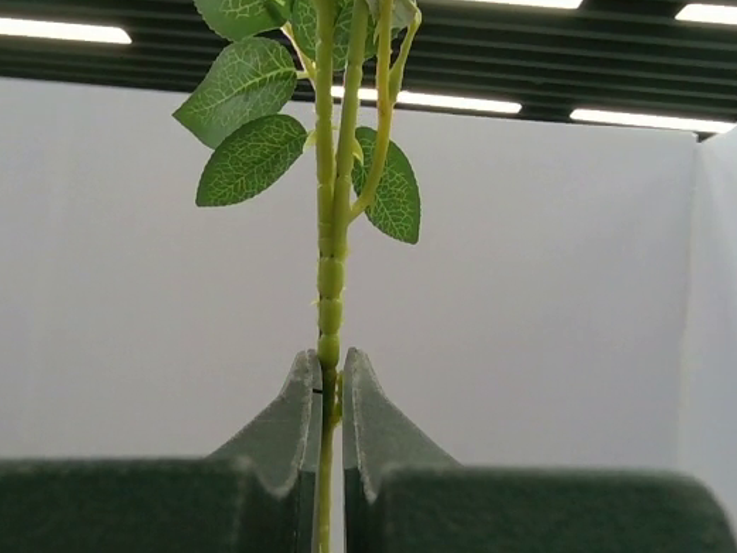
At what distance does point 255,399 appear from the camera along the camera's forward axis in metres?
0.676

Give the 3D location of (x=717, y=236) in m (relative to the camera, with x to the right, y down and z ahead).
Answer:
(0.390, -0.044, 0.637)

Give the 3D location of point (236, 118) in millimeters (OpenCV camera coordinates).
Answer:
(-35, -42, 147)

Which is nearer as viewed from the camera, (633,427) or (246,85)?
(246,85)

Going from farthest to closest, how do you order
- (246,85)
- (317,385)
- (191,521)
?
(246,85) > (317,385) > (191,521)

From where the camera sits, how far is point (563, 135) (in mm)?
687

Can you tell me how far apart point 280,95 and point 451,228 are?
0.547 m

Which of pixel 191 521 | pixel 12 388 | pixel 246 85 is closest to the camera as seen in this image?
pixel 191 521

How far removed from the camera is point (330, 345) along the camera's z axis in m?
0.136

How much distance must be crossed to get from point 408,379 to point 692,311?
0.345 meters

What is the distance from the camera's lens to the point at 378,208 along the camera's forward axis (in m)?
0.161

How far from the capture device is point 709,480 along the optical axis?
616mm

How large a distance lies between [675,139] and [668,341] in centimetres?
24.4

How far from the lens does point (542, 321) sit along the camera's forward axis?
68.4 cm

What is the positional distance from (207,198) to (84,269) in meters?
0.617

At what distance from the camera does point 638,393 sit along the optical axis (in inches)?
26.86

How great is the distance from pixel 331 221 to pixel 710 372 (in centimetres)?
64.1

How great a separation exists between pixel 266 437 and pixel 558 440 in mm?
668

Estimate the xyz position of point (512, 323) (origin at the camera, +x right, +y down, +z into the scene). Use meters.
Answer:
(0.175, 0.057, 0.684)

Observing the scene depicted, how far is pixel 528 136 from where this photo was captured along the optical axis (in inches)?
27.03

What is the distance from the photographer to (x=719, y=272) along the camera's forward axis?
630 mm

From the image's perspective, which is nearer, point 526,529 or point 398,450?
point 526,529
